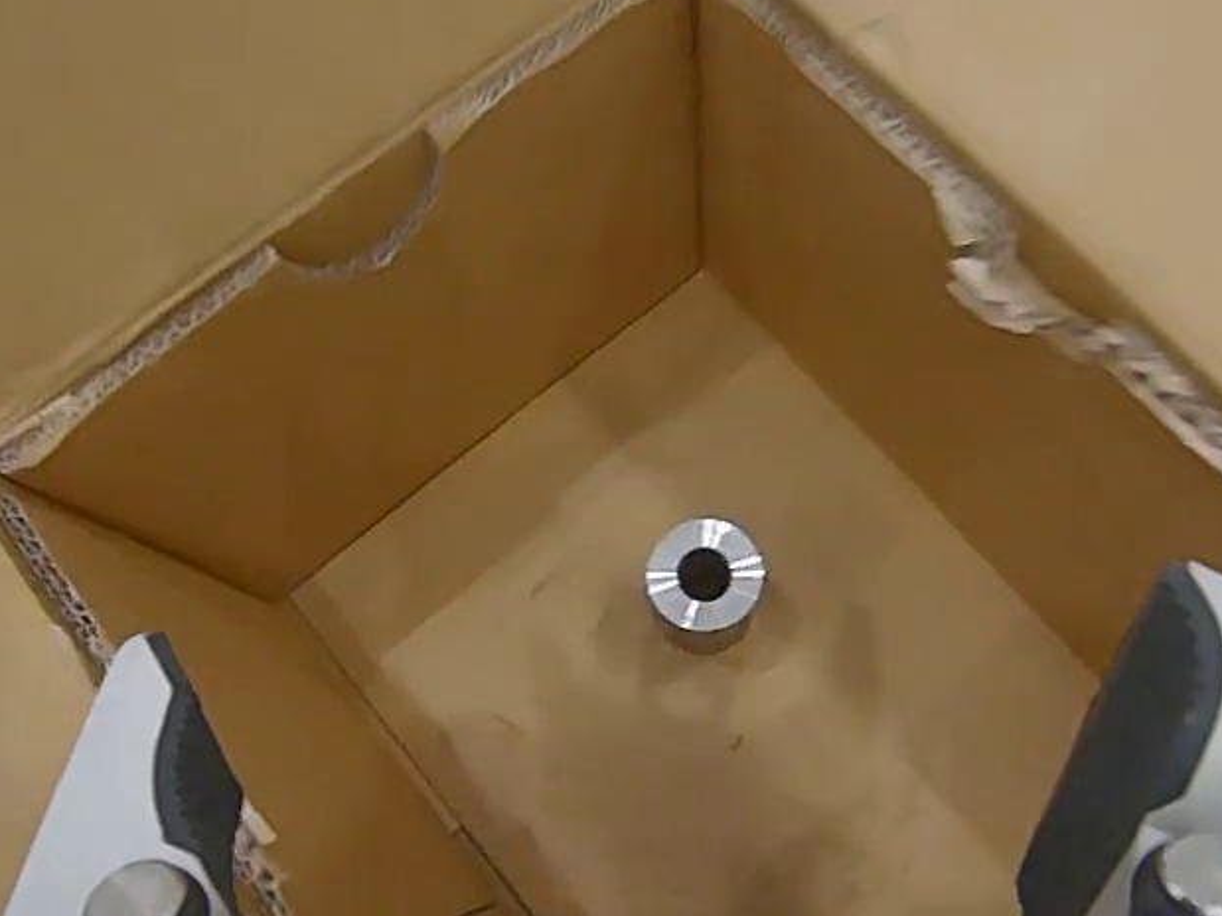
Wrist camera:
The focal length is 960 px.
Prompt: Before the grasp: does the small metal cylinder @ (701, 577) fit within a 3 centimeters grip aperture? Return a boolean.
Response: False

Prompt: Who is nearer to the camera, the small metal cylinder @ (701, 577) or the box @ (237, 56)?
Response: The box.

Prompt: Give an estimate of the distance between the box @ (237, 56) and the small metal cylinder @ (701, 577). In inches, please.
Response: 7.8 inches.

